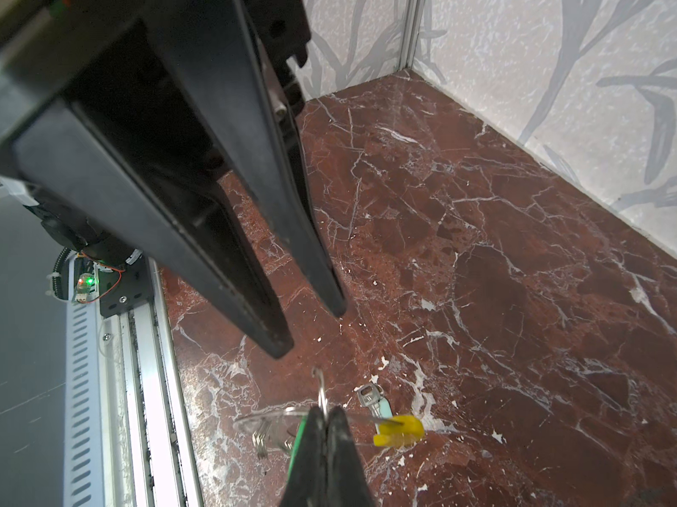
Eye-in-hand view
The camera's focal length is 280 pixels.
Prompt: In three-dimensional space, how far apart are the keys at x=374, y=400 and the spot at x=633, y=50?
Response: About 60.0 cm

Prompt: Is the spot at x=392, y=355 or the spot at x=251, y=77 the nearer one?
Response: The spot at x=251, y=77

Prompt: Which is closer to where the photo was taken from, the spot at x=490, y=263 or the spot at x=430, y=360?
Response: The spot at x=430, y=360

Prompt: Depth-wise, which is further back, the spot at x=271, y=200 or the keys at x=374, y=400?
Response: The keys at x=374, y=400

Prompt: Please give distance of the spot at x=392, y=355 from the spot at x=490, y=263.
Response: About 20.9 cm

